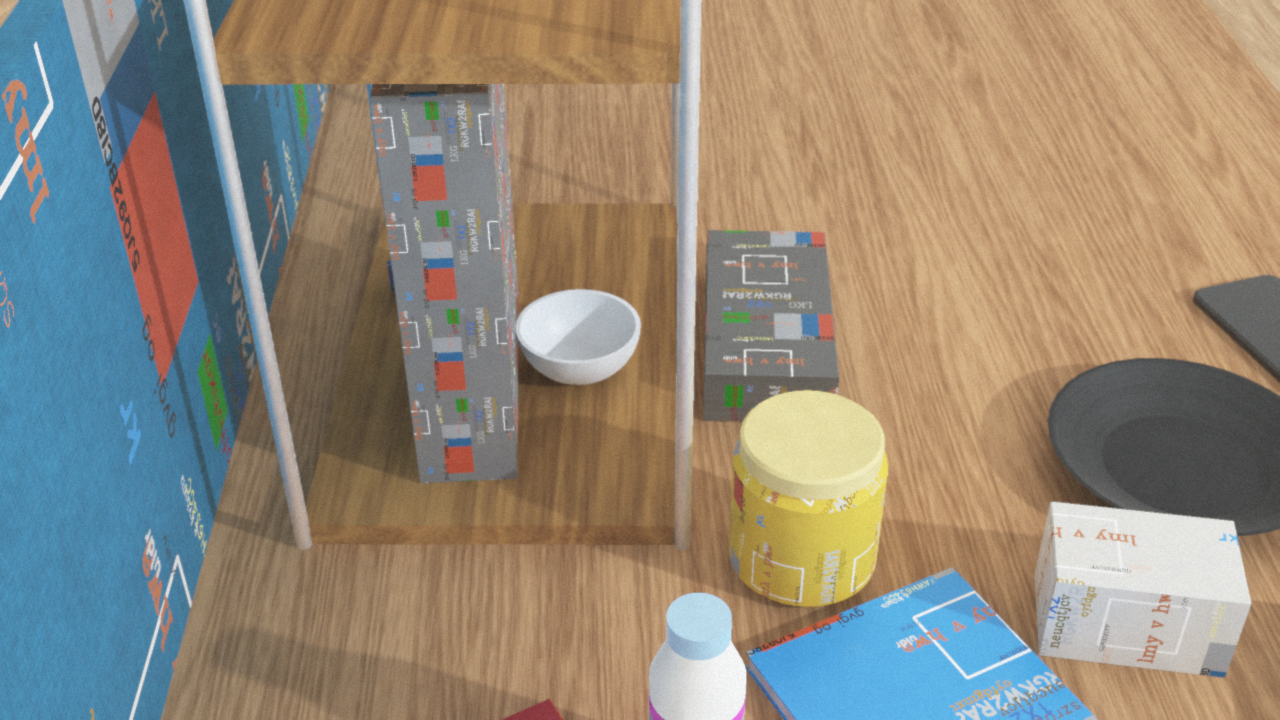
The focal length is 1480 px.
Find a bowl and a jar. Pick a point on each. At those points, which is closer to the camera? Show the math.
Bowl: at (578, 335), depth ≈ 103.2 cm
Jar: at (807, 498), depth ≈ 80.6 cm
Comparison: 80.6 < 103.2
Closer: jar
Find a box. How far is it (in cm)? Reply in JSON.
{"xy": [453, 272], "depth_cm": 82.8}
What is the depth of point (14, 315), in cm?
61.5
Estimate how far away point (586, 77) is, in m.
0.711
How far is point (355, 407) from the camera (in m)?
0.983
